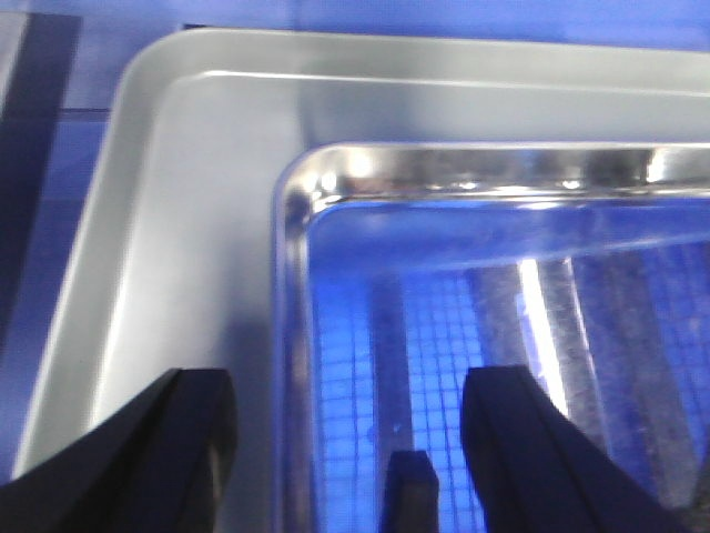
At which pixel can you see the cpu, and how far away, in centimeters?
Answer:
Cpu not visible
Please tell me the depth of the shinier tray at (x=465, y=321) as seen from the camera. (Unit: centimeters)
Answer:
20.1 centimeters
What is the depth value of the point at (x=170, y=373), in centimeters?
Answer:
10.2 centimeters
